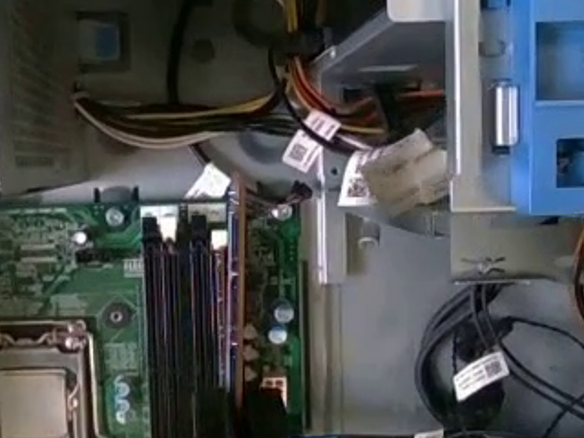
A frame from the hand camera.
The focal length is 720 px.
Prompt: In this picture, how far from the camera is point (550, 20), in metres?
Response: Roughly 0.165 metres.

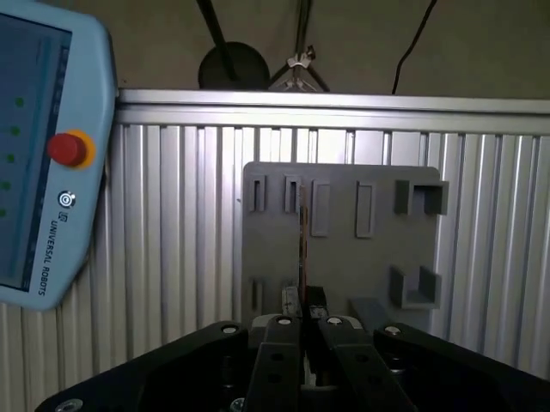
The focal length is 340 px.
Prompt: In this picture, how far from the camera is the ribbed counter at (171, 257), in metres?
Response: Roughly 0.372 metres.

